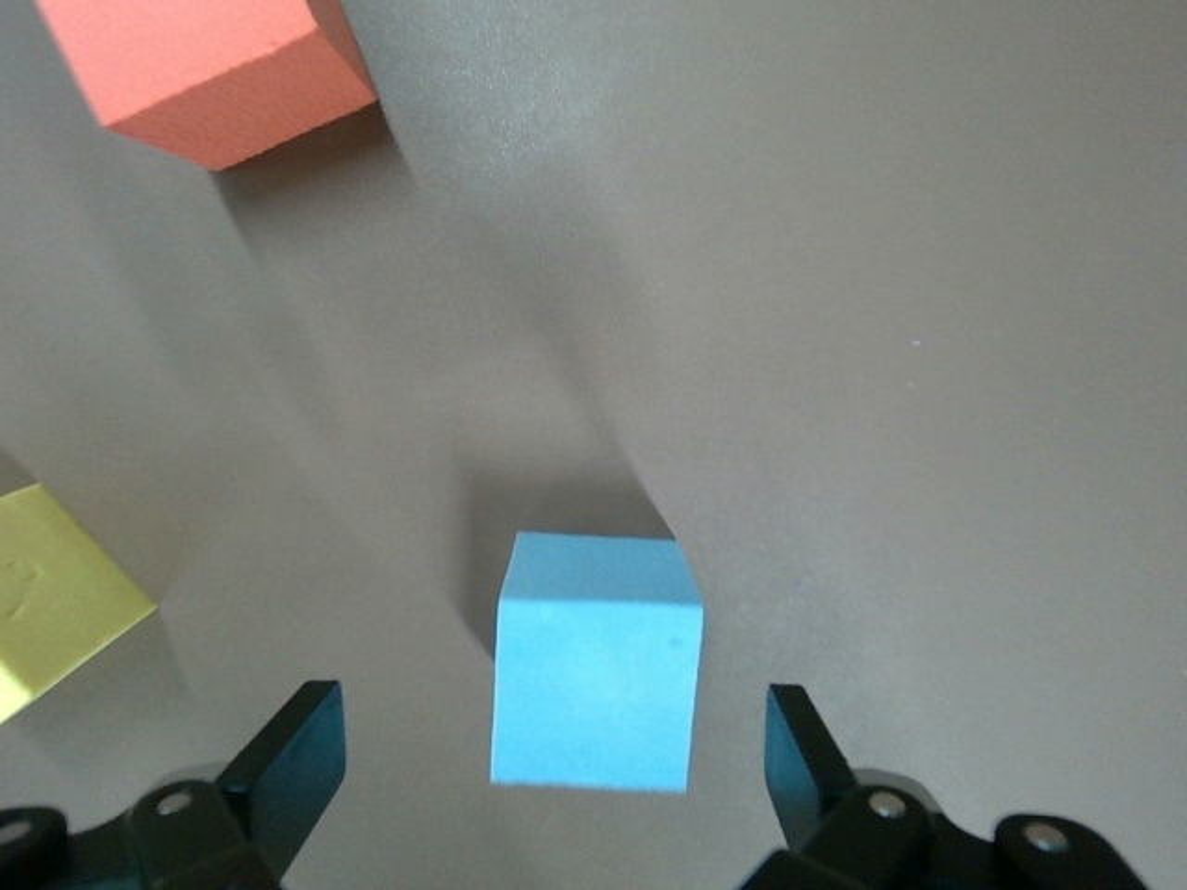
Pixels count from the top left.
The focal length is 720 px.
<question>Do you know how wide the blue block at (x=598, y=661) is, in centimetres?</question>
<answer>Just about 6.0 cm.</answer>
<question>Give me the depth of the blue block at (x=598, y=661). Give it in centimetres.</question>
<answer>Close to 21.2 cm.</answer>
